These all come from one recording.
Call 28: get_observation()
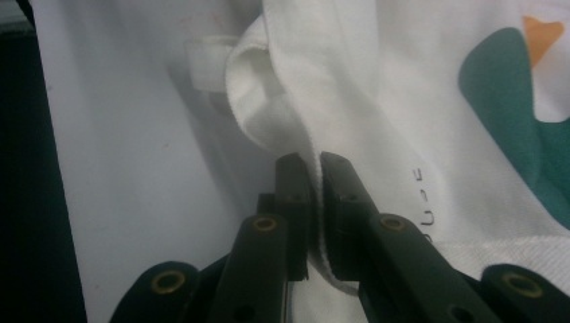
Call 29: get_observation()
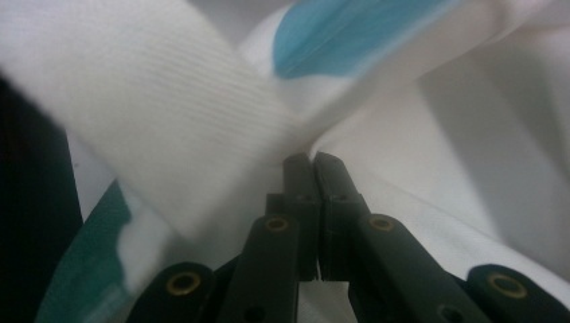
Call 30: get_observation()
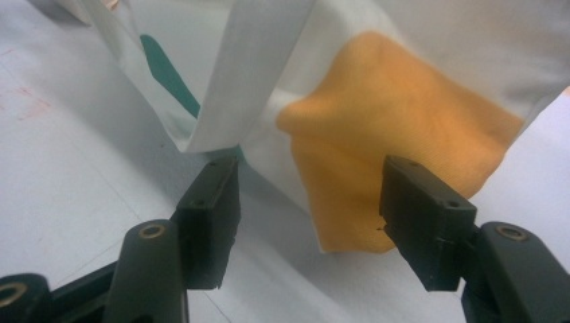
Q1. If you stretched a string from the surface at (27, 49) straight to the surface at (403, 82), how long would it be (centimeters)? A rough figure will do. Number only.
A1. 36

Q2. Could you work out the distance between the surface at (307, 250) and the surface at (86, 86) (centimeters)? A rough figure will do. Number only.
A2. 24

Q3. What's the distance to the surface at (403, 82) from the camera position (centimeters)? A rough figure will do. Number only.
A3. 12

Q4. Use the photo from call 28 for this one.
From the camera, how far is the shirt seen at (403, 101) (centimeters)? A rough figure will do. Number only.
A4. 16

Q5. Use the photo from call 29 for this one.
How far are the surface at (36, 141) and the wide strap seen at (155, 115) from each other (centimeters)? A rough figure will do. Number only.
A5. 6

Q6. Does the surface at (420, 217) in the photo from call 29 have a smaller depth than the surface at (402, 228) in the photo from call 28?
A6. no

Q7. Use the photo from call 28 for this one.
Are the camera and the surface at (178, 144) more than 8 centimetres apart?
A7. yes

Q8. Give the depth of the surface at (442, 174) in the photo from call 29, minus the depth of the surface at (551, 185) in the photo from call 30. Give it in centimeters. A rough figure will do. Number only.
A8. -7

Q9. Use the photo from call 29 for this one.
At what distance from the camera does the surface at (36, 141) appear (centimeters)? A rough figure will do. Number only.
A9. 13

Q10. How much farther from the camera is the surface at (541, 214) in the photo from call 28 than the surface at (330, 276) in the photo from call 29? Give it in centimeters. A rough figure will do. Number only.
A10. 3

